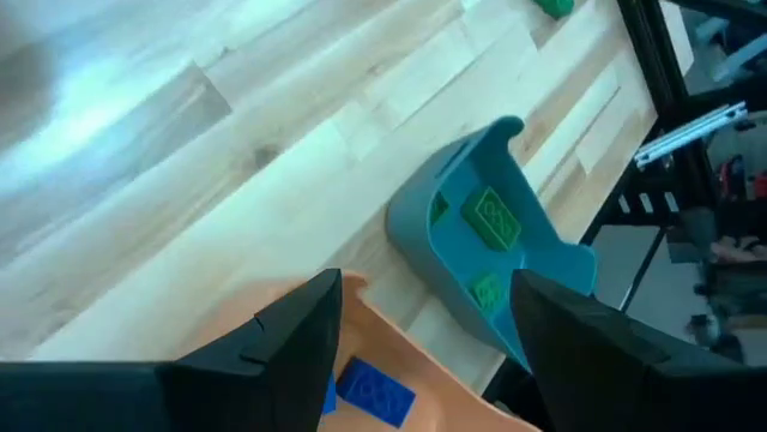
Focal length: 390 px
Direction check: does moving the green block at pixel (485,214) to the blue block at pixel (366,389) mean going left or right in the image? left
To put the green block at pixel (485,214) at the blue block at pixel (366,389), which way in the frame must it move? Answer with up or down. down
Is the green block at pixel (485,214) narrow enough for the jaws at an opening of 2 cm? no
